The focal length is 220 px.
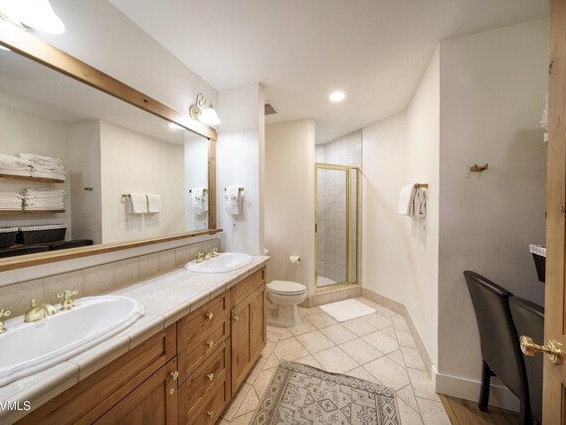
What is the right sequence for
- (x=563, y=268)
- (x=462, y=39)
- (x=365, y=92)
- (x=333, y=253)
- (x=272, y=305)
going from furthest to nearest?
1. (x=333, y=253)
2. (x=272, y=305)
3. (x=365, y=92)
4. (x=462, y=39)
5. (x=563, y=268)

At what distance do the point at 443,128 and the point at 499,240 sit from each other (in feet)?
2.66

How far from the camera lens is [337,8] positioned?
1292 mm

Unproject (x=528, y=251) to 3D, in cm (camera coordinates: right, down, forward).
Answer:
(153, 24, 141)

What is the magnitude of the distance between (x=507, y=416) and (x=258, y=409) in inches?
61.0

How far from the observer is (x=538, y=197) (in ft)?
4.56

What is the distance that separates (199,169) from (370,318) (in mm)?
2472

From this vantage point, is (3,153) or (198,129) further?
(198,129)

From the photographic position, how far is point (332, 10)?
130cm

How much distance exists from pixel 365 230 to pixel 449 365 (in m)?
1.78

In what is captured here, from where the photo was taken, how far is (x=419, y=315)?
79.8 inches

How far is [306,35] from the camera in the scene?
4.85 feet

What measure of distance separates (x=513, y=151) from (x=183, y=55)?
236 centimetres

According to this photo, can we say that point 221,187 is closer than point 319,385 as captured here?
No

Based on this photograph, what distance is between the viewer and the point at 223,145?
2114 mm

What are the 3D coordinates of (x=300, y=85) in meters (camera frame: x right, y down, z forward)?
(0.16, -1.19, 2.05)

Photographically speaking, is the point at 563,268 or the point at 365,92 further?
the point at 365,92

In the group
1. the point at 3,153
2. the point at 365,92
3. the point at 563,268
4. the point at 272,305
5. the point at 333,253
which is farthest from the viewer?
the point at 333,253

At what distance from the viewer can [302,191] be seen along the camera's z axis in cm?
282

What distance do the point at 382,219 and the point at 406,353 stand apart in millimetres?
1474

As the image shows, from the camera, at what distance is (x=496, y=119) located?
4.71 feet

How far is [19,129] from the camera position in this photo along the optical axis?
3.02 ft

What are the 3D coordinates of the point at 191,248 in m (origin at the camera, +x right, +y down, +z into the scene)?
(-0.77, 0.30, 1.82)
